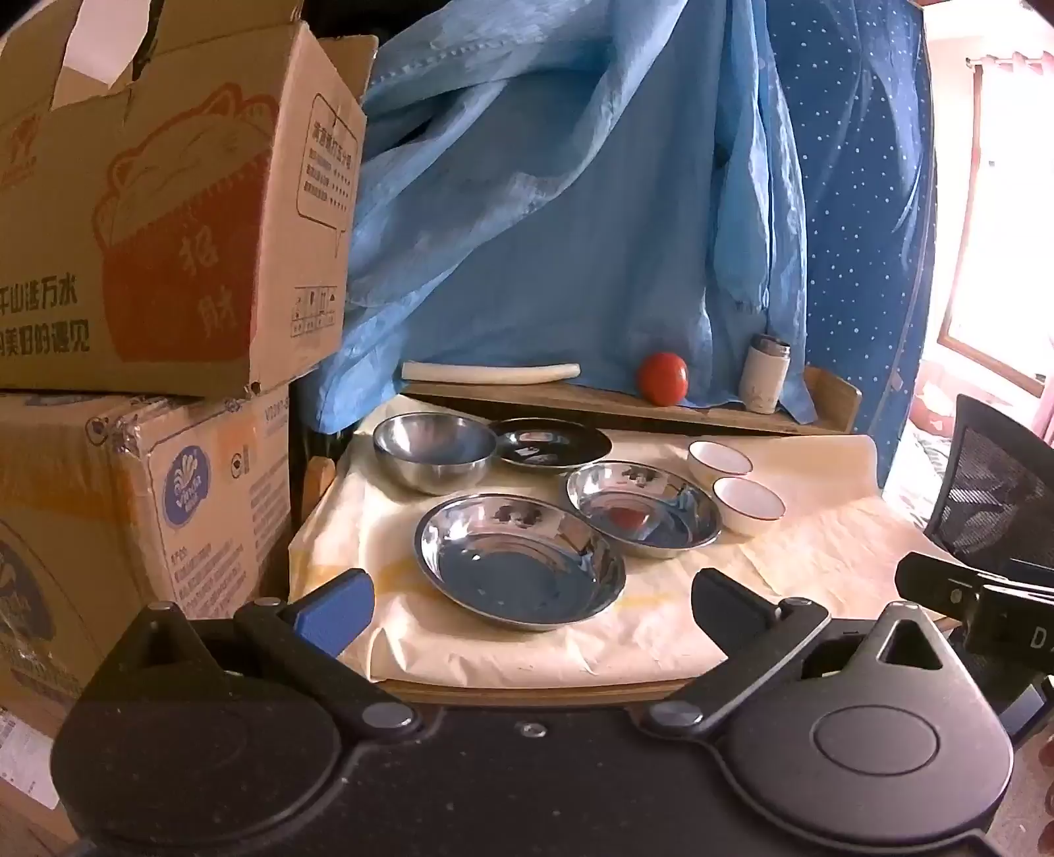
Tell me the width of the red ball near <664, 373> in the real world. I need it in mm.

About 74 mm.

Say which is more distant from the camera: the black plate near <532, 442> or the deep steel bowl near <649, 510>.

The black plate.

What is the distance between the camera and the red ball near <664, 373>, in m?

About 0.671 m.

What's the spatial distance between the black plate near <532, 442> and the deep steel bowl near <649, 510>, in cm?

About 18.5 cm.

